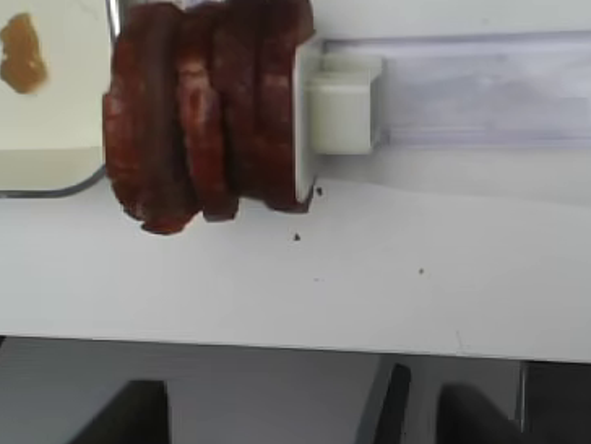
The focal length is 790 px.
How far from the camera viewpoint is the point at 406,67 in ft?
0.800

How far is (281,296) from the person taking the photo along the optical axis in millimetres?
276

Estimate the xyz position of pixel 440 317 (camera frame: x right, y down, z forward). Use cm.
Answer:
(4.9, 3.2, 26.7)

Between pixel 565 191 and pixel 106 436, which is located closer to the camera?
pixel 106 436

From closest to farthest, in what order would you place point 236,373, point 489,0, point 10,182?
point 489,0 < point 10,182 < point 236,373

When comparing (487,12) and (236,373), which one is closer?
(487,12)

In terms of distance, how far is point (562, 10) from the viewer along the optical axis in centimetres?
23.1

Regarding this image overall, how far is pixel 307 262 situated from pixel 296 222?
1.5 centimetres

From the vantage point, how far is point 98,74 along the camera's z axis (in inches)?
10.31

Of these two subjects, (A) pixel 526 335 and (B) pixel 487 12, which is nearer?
(B) pixel 487 12

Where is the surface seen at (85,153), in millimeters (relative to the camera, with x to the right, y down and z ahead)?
(-70, -23, 266)

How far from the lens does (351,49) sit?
245 mm

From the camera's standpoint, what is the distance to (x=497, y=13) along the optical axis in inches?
9.23

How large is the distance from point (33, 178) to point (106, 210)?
1.16 inches

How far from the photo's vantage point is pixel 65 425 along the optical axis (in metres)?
0.559

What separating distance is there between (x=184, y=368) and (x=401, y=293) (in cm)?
36.3

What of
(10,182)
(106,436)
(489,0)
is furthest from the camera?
(10,182)

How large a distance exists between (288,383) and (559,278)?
34.7cm

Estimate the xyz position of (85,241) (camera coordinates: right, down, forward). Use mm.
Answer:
(-75, 7, 284)

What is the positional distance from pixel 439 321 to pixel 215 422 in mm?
320

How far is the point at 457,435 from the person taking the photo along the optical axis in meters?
0.104

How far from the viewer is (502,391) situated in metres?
0.754
